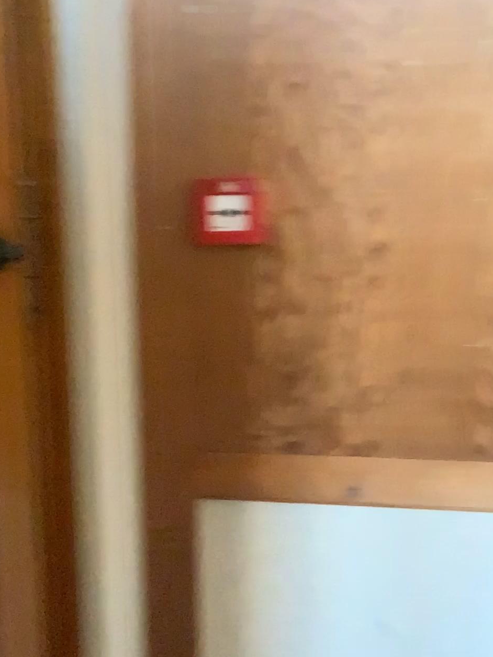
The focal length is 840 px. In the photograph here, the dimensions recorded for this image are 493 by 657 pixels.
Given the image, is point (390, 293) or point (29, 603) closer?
point (29, 603)

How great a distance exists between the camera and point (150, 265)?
5.63ft

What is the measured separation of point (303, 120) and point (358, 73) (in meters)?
0.13

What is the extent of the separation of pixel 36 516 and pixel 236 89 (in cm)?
89

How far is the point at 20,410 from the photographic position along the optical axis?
141 centimetres

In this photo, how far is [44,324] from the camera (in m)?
1.46

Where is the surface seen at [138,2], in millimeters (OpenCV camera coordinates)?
(-210, -633, 1622)

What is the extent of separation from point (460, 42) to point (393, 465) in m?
0.84

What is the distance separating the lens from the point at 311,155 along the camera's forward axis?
164 cm

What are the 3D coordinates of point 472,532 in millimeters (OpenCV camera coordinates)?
(474, 429, 1786)

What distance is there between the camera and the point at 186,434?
5.83 feet

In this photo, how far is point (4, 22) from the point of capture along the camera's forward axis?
1292 millimetres

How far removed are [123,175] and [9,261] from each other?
376mm

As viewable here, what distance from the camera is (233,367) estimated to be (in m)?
1.74

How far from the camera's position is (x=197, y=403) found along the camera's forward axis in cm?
176

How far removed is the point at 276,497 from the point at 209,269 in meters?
0.51

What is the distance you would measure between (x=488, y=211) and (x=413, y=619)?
88 centimetres

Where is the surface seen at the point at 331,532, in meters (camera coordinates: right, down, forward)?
(0.18, 0.44, 1.82)

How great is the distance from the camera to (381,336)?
170 cm
